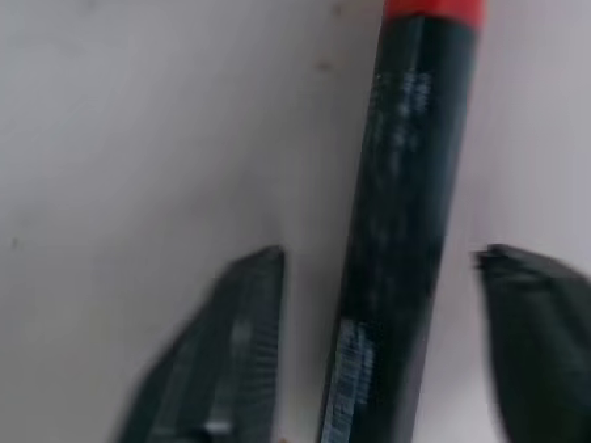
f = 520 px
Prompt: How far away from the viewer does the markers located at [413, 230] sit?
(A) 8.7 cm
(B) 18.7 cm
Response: A

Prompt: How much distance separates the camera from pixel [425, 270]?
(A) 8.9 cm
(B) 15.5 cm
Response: A

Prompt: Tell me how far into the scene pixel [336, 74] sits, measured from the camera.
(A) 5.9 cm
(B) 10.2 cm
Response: B

